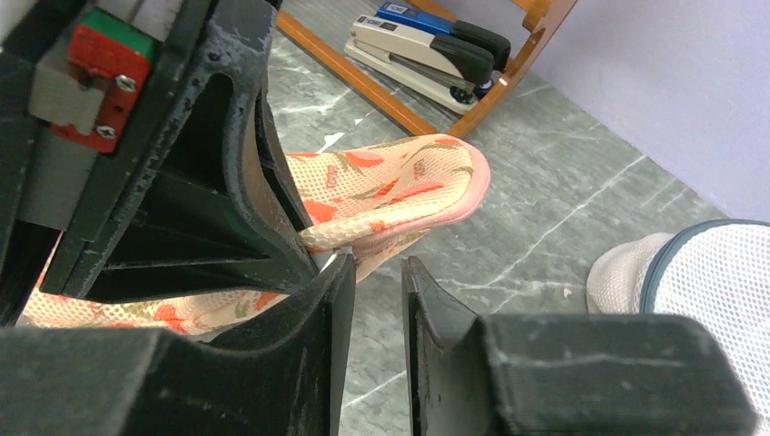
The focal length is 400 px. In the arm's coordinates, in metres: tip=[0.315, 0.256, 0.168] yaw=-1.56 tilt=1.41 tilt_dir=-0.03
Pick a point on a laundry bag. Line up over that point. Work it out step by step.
Laundry bag: pixel (694, 274)
Going straight down, the gripper lands at: (375, 268)
Offset right in the image: about 0.235 m
Offset up in the image: about 0.043 m
Image right, in the arm's axes = (cos(yaw), sin(yaw)) = (cos(-1.56), sin(-1.56)) = (0.011, -1.000)
Image up, in the arm's axes = (-sin(yaw), cos(yaw)) = (1.000, 0.011)
Move = offset right * image right + offset up * image up = 0.235 * (0.011, -1.000) + 0.043 * (1.000, 0.011) = (0.046, -0.235) m
Goal = tip + move = (0.315, 0.256) + (0.046, -0.235) = (0.361, 0.021) m
Length of the move = sqrt(0.046^2 + (-0.235)^2) = 0.239 m
Lined up already (within 0.02 m)? 0.239 >= 0.02, so no
